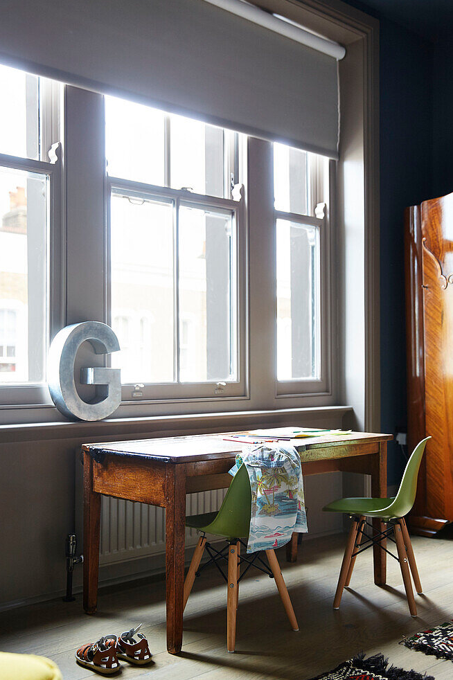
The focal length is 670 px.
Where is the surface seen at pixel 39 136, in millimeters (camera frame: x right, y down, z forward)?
(-878, -959, 3155)

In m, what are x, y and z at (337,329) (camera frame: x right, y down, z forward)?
(0.75, -0.07, 4.52)

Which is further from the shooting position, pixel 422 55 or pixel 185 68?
pixel 422 55

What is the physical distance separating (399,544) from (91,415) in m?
1.49

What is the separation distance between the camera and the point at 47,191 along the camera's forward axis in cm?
314

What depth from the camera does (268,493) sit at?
2.48 metres

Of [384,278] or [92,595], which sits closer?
[92,595]

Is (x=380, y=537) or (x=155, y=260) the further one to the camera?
(x=155, y=260)

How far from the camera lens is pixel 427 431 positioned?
427 centimetres

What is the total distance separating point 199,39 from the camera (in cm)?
368

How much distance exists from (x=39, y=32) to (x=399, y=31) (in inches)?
109

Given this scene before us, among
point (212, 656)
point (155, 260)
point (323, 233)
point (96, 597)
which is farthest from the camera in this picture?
point (323, 233)

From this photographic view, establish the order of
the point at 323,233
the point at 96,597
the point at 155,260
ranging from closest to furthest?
the point at 96,597, the point at 155,260, the point at 323,233

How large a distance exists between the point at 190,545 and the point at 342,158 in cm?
270

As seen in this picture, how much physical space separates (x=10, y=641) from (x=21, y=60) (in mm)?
2421

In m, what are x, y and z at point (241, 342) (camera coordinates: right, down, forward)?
(0.09, 0.01, 3.94)

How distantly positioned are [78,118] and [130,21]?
1.97 feet

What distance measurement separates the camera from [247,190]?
399 centimetres

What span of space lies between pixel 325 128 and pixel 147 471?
2.86m

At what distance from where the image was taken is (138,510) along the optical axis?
10.6ft

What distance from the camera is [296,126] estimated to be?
4.24m

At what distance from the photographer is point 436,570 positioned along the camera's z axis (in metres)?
3.40

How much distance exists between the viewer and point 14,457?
289 centimetres
